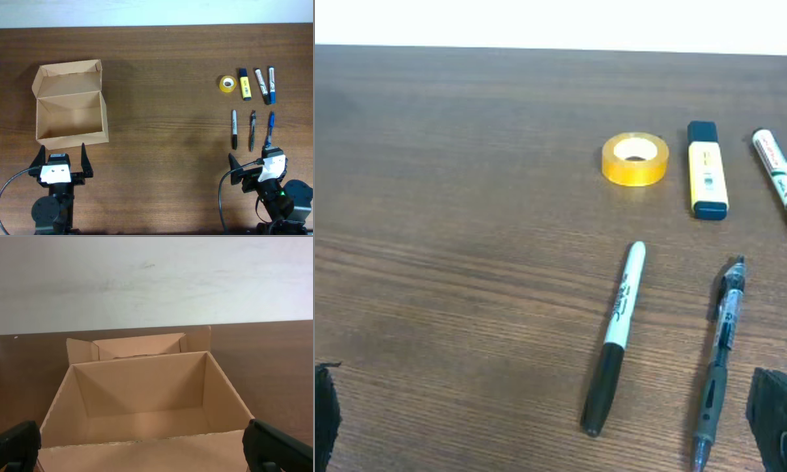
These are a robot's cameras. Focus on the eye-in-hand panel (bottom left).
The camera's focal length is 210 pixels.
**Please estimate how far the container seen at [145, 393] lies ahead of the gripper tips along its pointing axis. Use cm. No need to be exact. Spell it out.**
nineteen centimetres

